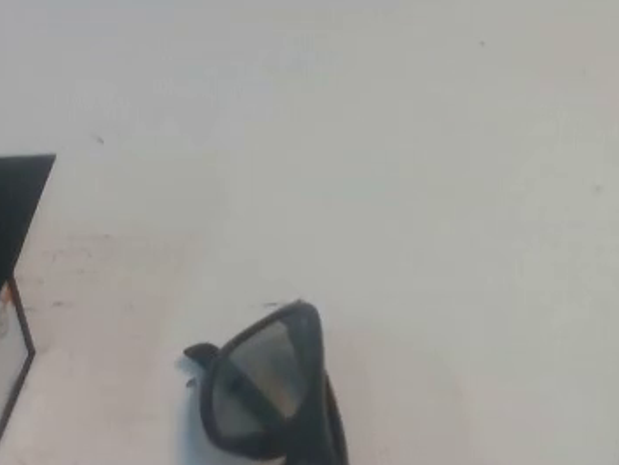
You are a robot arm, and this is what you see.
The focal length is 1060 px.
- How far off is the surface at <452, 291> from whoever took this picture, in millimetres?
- about 377 millimetres
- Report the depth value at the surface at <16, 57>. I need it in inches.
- about 23 inches
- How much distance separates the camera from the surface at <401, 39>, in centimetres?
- about 55 centimetres
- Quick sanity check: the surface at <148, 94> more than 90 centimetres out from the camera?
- no
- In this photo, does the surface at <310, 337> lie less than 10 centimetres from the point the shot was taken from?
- no
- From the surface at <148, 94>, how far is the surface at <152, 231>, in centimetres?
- about 12 centimetres
